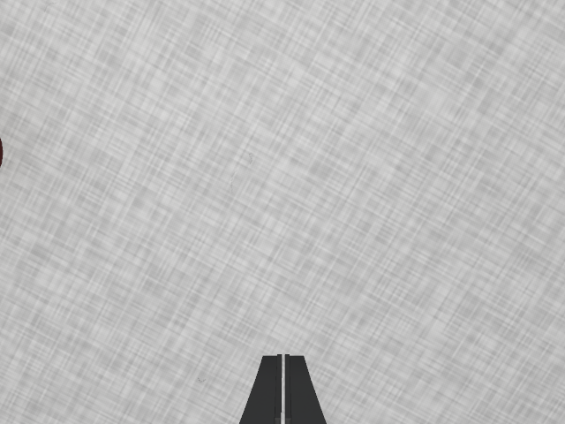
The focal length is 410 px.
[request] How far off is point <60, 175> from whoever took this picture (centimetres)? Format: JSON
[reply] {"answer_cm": 16.3}
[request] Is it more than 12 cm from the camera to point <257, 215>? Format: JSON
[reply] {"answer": true}
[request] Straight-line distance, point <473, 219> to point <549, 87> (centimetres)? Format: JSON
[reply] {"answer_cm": 5.8}
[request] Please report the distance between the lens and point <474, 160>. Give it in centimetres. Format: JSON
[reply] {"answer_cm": 16.1}
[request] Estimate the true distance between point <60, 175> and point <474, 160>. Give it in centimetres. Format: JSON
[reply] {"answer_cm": 16.5}
